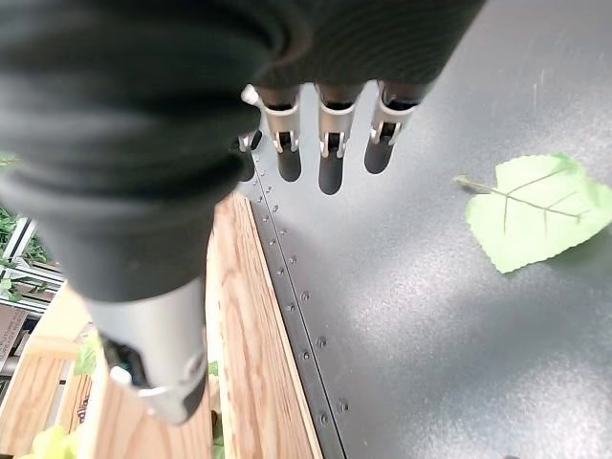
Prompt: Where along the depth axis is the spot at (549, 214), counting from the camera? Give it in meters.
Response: 0.158 m

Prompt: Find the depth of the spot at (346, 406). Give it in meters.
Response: 0.206 m

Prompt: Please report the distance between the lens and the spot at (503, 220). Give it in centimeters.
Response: 17.6 cm

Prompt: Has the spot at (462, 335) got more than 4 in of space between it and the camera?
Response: yes

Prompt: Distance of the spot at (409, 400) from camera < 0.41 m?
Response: yes

